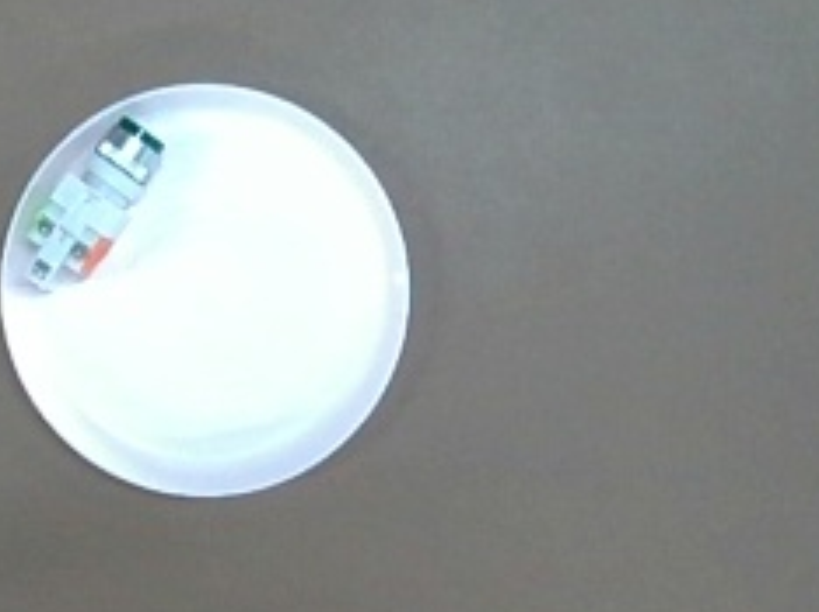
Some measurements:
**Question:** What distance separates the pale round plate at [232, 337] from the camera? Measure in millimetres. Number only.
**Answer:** 625

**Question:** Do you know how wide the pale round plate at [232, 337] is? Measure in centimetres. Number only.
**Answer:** 18.3

